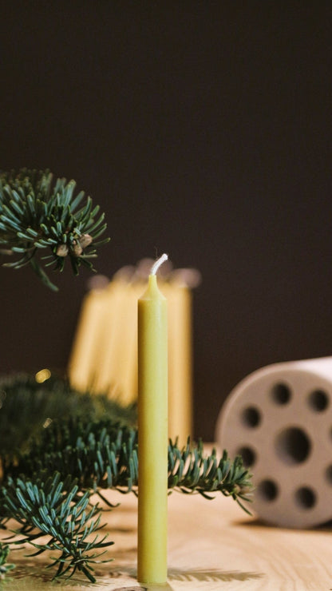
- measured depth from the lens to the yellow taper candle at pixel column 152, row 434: 458 millimeters
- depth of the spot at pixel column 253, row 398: 604 millimeters
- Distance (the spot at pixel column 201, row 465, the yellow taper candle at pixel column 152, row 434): 45 millimeters
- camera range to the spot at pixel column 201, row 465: 493 millimeters
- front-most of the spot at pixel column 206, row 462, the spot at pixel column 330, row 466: the spot at pixel column 206, row 462
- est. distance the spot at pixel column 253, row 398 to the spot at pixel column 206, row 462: 115 millimeters
